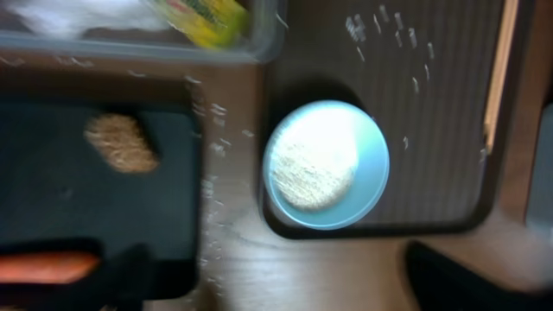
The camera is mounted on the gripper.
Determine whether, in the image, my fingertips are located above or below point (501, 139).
Below.
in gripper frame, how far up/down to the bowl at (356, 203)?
100 mm down.
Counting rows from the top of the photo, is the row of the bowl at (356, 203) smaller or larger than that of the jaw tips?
Smaller.
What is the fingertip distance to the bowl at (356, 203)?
211 mm.
